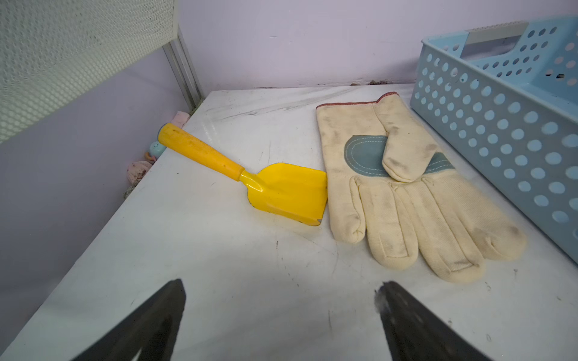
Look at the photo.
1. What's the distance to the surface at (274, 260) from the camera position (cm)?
The surface at (274, 260) is at a depth of 18 cm.
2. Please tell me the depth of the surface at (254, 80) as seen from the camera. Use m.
The z-distance from the camera to the surface at (254, 80) is 0.42 m.
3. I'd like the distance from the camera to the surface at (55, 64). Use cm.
In this image, the depth of the surface at (55, 64) is roughly 11 cm.
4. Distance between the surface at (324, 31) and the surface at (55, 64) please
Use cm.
The estimated distance from the surface at (55, 64) to the surface at (324, 31) is 34 cm.
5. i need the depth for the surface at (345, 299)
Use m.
The distance between the lens and the surface at (345, 299) is 0.16 m.
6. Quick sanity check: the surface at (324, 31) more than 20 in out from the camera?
Nope
